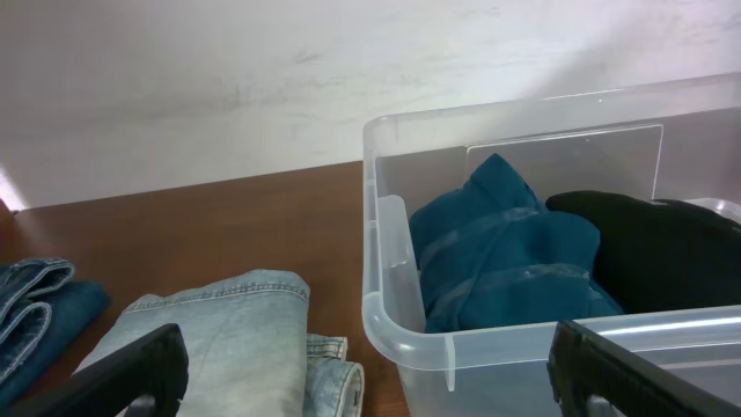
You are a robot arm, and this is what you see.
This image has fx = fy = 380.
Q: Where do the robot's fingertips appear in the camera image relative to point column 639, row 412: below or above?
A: above
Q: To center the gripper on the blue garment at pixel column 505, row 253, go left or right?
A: right
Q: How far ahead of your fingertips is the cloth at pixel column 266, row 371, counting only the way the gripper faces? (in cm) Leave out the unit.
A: 10.2
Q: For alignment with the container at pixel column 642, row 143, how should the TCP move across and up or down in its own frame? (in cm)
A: right 27.0, down 3.2
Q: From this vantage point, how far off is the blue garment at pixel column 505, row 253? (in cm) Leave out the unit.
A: 27.1
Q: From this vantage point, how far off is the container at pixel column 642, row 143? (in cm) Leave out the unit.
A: 37.2
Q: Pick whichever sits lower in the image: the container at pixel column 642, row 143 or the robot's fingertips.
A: the robot's fingertips
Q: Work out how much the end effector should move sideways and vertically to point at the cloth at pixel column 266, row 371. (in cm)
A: left 6.8, down 13.0
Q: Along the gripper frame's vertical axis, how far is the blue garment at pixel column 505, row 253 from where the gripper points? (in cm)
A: down 7.5
